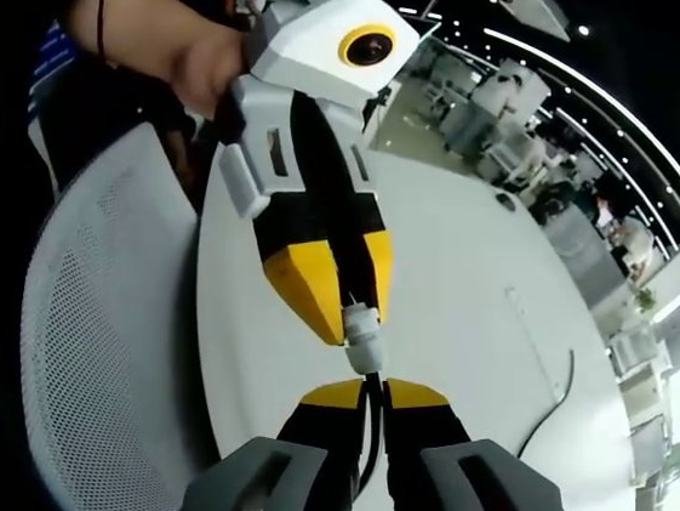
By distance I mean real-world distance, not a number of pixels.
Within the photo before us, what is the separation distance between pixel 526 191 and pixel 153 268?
3.504m

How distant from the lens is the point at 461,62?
346.7cm

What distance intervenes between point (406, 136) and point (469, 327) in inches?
120.01

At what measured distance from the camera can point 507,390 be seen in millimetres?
322

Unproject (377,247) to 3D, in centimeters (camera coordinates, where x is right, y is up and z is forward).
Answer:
(1.8, 0.4, 12.5)

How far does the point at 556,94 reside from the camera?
2.597 meters

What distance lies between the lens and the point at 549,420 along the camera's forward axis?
0.974ft

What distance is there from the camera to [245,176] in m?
0.092

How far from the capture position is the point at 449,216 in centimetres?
57.7

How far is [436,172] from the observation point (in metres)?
0.721

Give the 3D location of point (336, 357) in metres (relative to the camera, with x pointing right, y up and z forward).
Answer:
(-0.006, -0.119, 0.284)

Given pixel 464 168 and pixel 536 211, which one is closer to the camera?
pixel 536 211

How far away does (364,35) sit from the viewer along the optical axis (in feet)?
0.270

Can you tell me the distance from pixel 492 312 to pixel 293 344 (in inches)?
14.85

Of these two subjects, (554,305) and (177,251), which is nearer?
(177,251)

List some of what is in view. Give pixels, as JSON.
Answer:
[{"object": "thin black cable", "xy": [376, 433]}]

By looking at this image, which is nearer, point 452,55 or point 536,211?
point 536,211

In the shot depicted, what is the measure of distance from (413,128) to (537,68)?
9.463 ft
